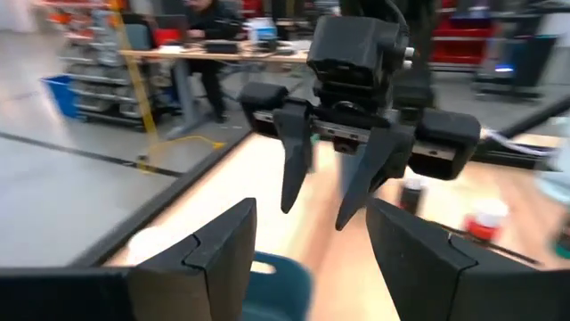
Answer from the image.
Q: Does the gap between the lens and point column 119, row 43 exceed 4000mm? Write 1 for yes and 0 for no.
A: 0
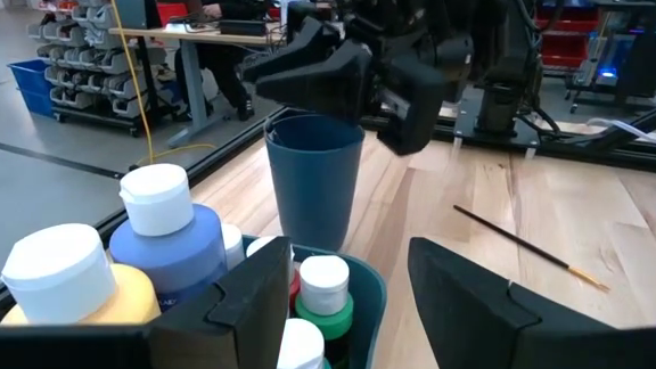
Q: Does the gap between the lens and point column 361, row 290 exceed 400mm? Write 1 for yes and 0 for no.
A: 0
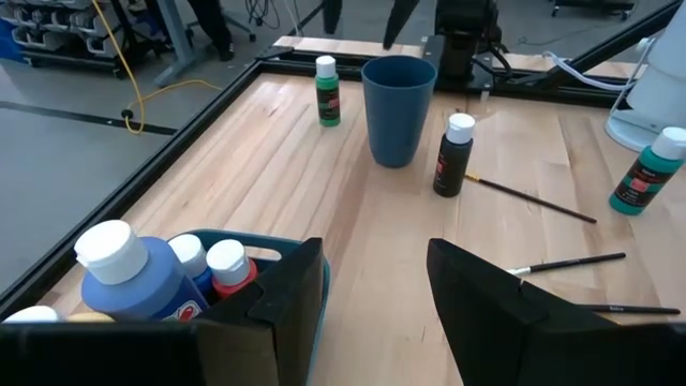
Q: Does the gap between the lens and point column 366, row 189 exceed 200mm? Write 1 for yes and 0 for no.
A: 1
